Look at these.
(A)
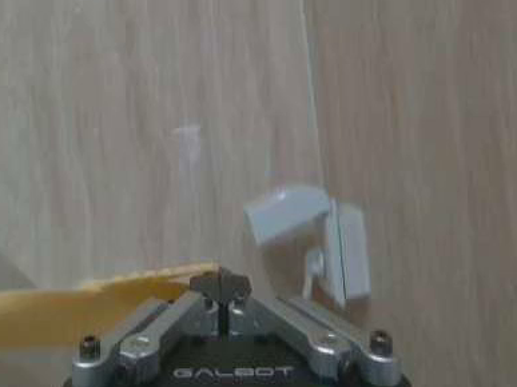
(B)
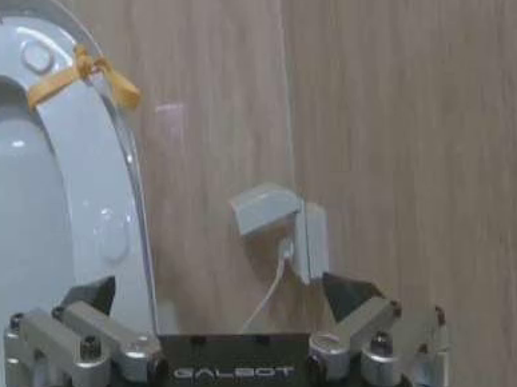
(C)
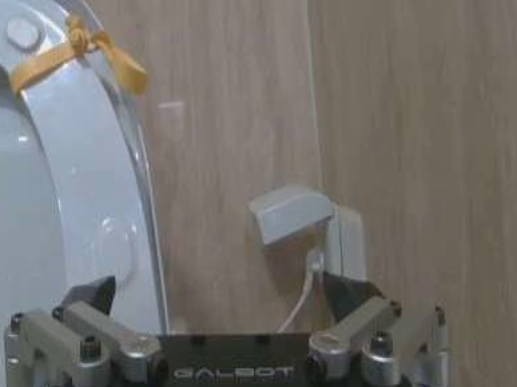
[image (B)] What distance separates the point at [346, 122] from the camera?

73.3 cm

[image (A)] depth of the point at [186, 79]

67.3 cm

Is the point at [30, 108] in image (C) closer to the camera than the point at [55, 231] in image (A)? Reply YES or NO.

YES

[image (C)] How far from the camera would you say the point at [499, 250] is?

46.3 cm

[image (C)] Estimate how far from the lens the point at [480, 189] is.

47.7 cm

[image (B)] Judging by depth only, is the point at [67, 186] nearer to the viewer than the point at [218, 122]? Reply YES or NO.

YES

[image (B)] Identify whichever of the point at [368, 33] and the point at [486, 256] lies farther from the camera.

the point at [368, 33]

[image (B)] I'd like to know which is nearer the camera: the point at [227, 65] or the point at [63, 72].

the point at [63, 72]

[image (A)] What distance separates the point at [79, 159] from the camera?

64.9 cm

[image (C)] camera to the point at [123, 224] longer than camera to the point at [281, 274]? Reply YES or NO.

NO

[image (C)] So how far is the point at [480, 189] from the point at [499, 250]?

4.8 cm

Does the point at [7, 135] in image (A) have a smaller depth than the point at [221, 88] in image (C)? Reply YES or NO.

YES

